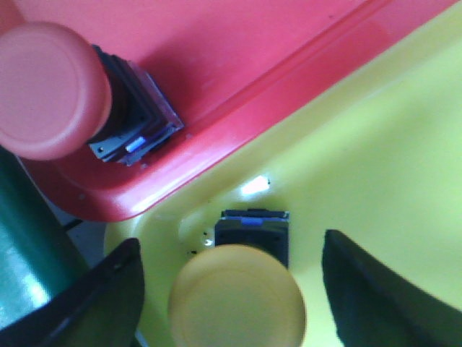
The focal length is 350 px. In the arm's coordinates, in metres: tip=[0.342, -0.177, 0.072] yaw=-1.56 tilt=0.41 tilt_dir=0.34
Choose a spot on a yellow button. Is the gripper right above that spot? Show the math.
Yellow button: at (237, 298)
Going straight down, the gripper lands at: (238, 262)
Gap right in the picture ≈ 0.003 m
Gap up in the picture ≈ -0.004 m
Picture right, in the arm's axes = (cos(yaw), sin(yaw)) = (cos(-1.56), sin(-1.56)) = (0.011, -1.000)
Picture up, in the arm's axes = (-sin(yaw), cos(yaw)) = (1.000, 0.011)
Move = gap right × picture right + gap up × picture up = 0.003 × (0.011, -1.000) + (-0.004) × (1.000, 0.011) = (-0.004, -0.003) m
New position = tip + move = (0.342, -0.177) + (-0.004, -0.003) = (0.338, -0.180) m
Distance to move = √((-0.004)² + (-0.003)²) = 0.005 m
Lined up (within 0.02 m)? 0.005 < 0.02, so yes
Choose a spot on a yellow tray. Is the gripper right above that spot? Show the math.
Yellow tray: at (375, 160)
Going straight down, the gripper lands at: (238, 262)
Gap right in the picture ≈ 0.056 m
Gap up in the picture ≈ 0.033 m
Picture right, in the arm's axes = (cos(yaw), sin(yaw)) = (cos(-1.56), sin(-1.56)) = (0.011, -1.000)
Picture up, in the arm's axes = (-sin(yaw), cos(yaw)) = (1.000, 0.011)
Move = gap right × picture right + gap up × picture up = 0.056 × (0.011, -1.000) + 0.033 × (1.000, 0.011) = (0.034, -0.056) m
New position = tip + move = (0.342, -0.177) + (0.034, -0.056) = (0.376, -0.233) m
Distance to move = √(0.034² + (-0.056)²) = 0.066 m
Lined up (within 0.02 m)? 0.066 ≥ 0.02, so no
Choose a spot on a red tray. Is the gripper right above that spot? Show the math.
Red tray: at (238, 65)
Going straight down, the gripper lands at: (238, 262)
Gap right in the picture ≈ -0.004 m
Gap up in the picture ≈ 0.080 m
Picture right, in the arm's axes = (cos(yaw), sin(yaw)) = (cos(-1.56), sin(-1.56)) = (0.011, -1.000)
Picture up, in the arm's axes = (-sin(yaw), cos(yaw)) = (1.000, 0.011)
Move = gap right × picture right + gap up × picture up = -0.004 × (0.011, -1.000) + 0.080 × (1.000, 0.011) = (0.080, 0.005) m
New position = tip + move = (0.342, -0.177) + (0.080, 0.005) = (0.422, -0.172) m
Distance to move = √(0.080² + 0.005²) = 0.080 m
Lined up (within 0.02 m)? 0.080 ≥ 0.02, so no
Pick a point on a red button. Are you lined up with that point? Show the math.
Red button: at (50, 90)
Going straight down, the gripper lands at: (238, 262)
Gap right in the picture ≈ -0.046 m
Gap up in the picture ≈ 0.053 m
Picture right, in the arm's axes = (cos(yaw), sin(yaw)) = (cos(-1.56), sin(-1.56)) = (0.011, -1.000)
Picture up, in the arm's axes = (-sin(yaw), cos(yaw)) = (1.000, 0.011)
Move = gap right × picture right + gap up × picture up = -0.046 × (0.011, -1.000) + 0.053 × (1.000, 0.011) = (0.052, 0.047) m
New position = tip + move = (0.342, -0.177) + (0.052, 0.047) = (0.394, -0.130) m
Distance to move = √(0.052² + 0.047²) = 0.070 m
Lined up (within 0.02 m)? 0.070 ≥ 0.02, so no
